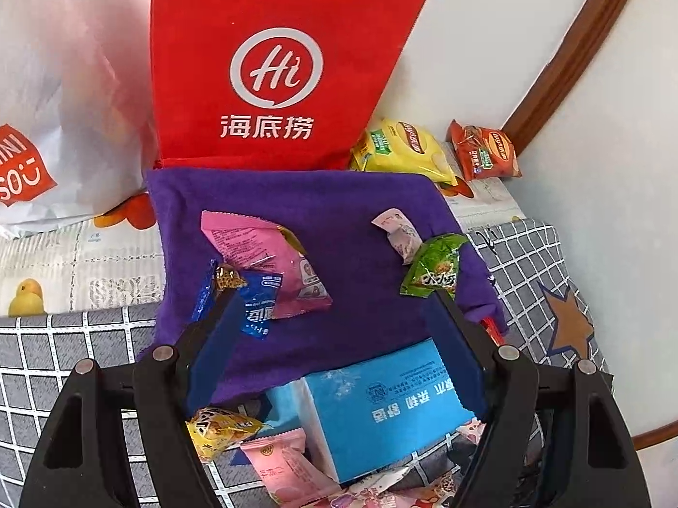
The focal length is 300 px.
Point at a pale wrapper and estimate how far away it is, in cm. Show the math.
Pixel: (397, 232)
Edge pixels: (389, 242), (413, 225)
Size in the image = sqrt((413 - 389)^2 + (242 - 225)^2) = 29 px
True size ≈ 3.6 cm
Depth = focal length * true size / size in the image = 300 * 3.6 / 29 = 37.2 cm
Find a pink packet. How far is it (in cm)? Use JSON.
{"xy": [263, 257], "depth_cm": 22.6}
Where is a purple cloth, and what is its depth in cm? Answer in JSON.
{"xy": [341, 199], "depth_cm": 36.0}
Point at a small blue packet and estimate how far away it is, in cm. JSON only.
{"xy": [256, 307], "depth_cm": 20.3}
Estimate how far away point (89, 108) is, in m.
0.174
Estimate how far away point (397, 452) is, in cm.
16.0
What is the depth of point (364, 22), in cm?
21.8
